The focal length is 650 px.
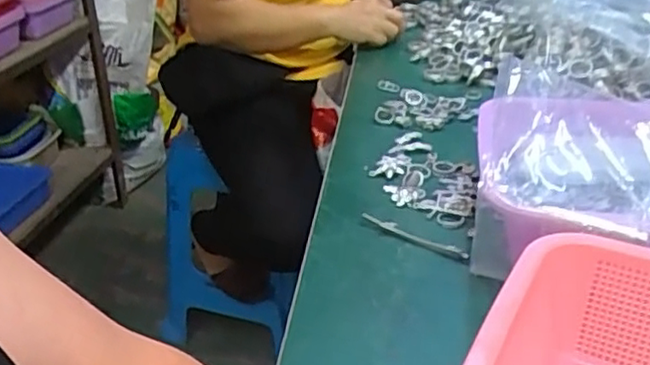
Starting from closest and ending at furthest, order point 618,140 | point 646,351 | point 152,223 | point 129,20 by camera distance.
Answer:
point 646,351
point 618,140
point 129,20
point 152,223

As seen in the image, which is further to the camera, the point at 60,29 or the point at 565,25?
the point at 60,29

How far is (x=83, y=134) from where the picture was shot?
184.7 centimetres

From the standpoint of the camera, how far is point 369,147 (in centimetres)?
71.2

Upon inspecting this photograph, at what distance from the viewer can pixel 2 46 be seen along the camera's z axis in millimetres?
1396

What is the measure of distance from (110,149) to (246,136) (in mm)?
927

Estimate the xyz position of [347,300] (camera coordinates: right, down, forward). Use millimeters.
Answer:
(17, 87, 478)

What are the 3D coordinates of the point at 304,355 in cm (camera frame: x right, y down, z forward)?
(-1.4, 11.6, 43.6)

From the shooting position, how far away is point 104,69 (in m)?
1.767

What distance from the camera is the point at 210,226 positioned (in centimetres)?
126.8

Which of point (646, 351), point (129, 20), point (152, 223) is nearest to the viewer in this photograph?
point (646, 351)

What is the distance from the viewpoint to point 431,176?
0.639 metres

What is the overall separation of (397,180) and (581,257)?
250 mm

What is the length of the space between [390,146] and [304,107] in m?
0.416

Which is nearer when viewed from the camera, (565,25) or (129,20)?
(565,25)

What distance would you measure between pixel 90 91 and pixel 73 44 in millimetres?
139

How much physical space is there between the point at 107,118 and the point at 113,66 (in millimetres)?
167

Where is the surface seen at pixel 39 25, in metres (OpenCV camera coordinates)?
(-0.670, -0.370, 1.518)

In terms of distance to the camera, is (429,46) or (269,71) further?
(269,71)

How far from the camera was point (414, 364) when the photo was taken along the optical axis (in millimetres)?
424

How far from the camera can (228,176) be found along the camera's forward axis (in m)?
1.173

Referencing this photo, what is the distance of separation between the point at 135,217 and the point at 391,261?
167.0cm

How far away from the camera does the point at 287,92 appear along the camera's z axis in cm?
111.8
